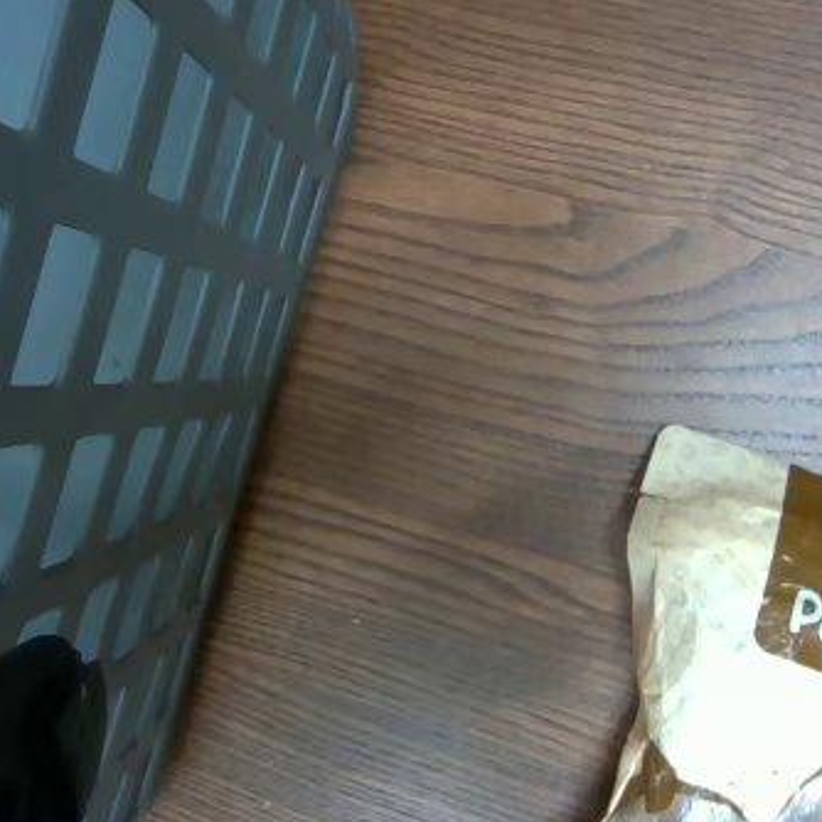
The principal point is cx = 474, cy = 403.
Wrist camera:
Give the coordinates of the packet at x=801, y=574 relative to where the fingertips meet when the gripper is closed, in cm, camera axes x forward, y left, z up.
14.5, -10.0, -1.8
